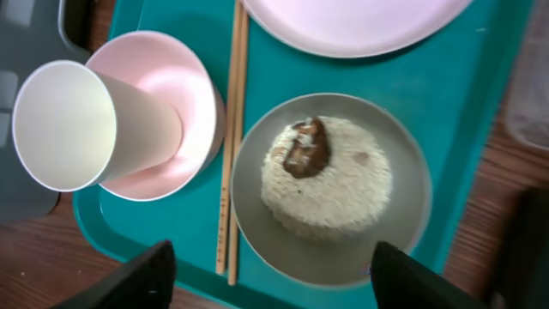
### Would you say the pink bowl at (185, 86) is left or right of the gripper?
left

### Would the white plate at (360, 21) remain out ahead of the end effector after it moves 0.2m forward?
Nope

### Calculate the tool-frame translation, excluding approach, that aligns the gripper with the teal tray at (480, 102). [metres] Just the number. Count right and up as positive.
(0.140, 0.025)

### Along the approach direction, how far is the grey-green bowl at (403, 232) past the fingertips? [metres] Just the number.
0.066

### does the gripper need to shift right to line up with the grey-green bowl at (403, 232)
Yep

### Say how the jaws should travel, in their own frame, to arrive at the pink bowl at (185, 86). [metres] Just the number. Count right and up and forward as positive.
(-0.072, 0.026, 0.159)

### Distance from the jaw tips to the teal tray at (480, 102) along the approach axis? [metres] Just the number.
0.113

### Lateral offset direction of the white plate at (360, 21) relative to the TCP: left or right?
right

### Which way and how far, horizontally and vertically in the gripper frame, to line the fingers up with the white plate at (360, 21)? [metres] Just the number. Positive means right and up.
(0.063, 0.075)

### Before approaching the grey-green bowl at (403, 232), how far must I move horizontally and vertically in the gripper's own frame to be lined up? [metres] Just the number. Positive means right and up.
(0.082, -0.046)

